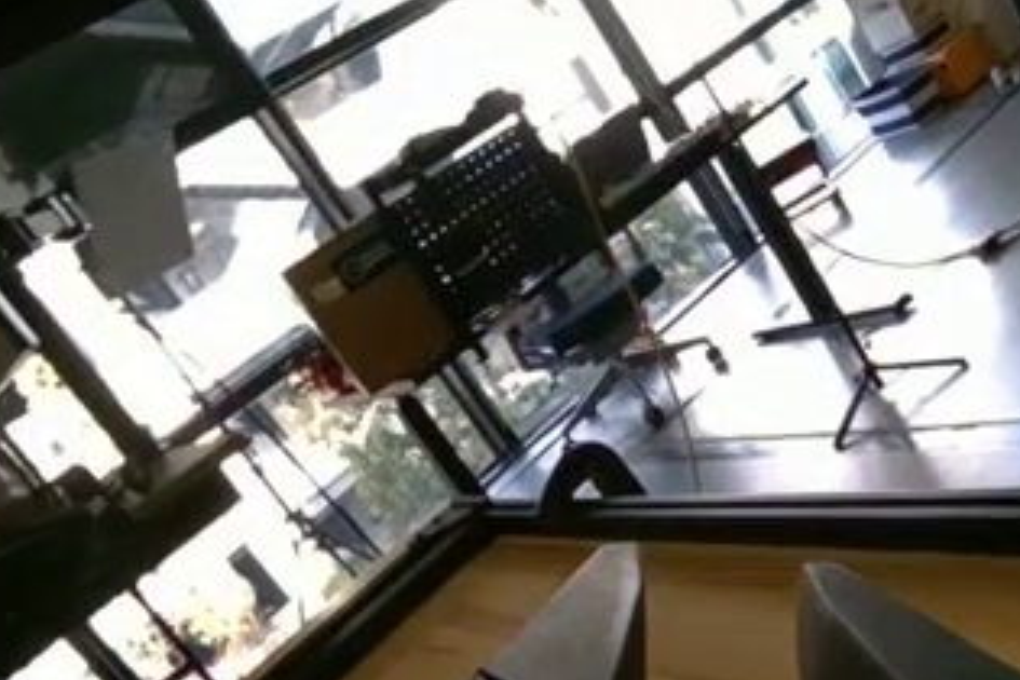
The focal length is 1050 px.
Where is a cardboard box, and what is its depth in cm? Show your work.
Location: (374, 309)
Endpoints: (325, 243), (422, 377)
Span in pixels = sqrt((422 - 325)**2 + (377 - 243)**2) = 165 px
Actual span ~ 38.6 cm
Depth = focal length * actual span / span in pixels = 1050 * 38.6 / 165 = 245.6 cm
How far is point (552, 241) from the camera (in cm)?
266.4
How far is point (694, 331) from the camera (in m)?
4.114
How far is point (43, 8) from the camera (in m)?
3.544
